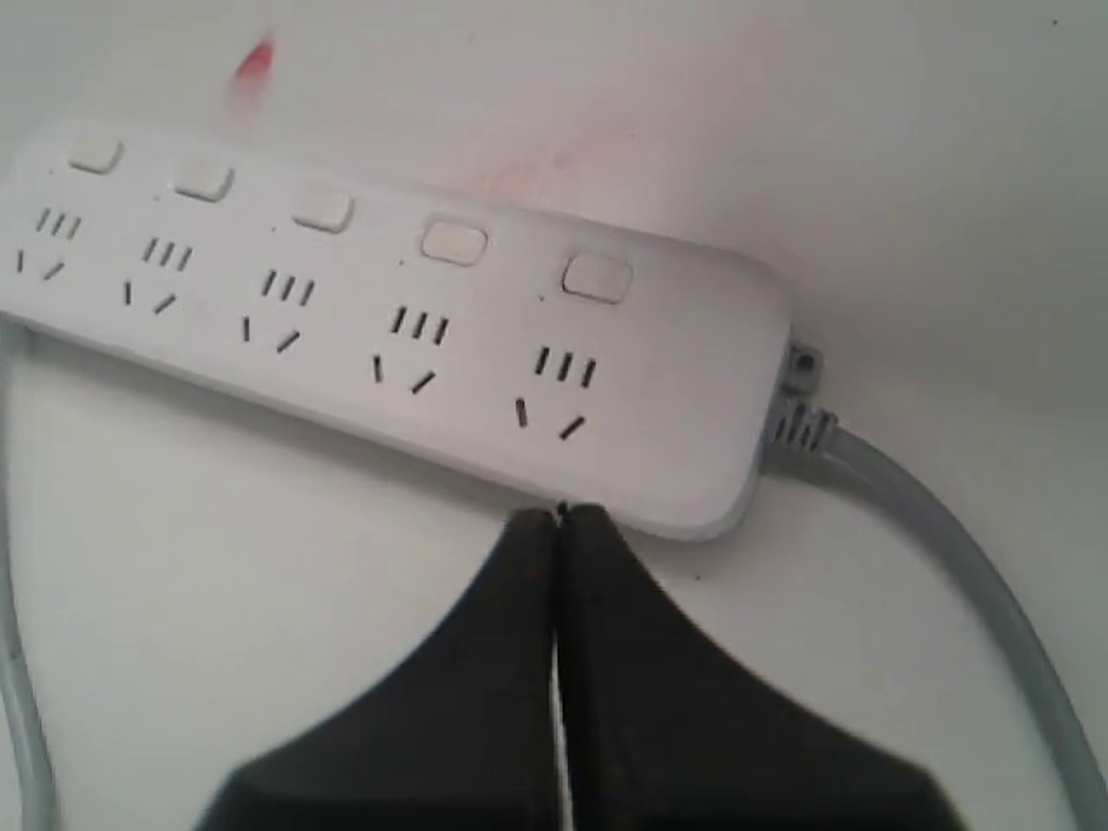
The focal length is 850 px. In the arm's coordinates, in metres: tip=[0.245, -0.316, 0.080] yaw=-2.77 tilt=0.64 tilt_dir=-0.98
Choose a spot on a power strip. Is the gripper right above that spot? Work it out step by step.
Power strip: pixel (551, 355)
Going straight down, the gripper lands at: (620, 604)
Gap right in the picture ≈ -0.014 m
Gap up in the picture ≈ 0.058 m
Picture right, in the arm's axes = (cos(yaw), sin(yaw)) = (cos(-2.77), sin(-2.77)) = (-0.932, -0.363)
Picture up, in the arm's axes = (-sin(yaw), cos(yaw)) = (0.363, -0.932)
Move = gap right × picture right + gap up × picture up = -0.014 × (-0.932, -0.363) + 0.058 × (0.363, -0.932) = (0.034, -0.049) m
Goal = tip + move = (0.245, -0.316) + (0.034, -0.049) = (0.279, -0.365) m
Distance to move = √(0.034² + (-0.049)²) = 0.060 m
Lined up (within 0.02 m)? 0.060 ≥ 0.02, so no
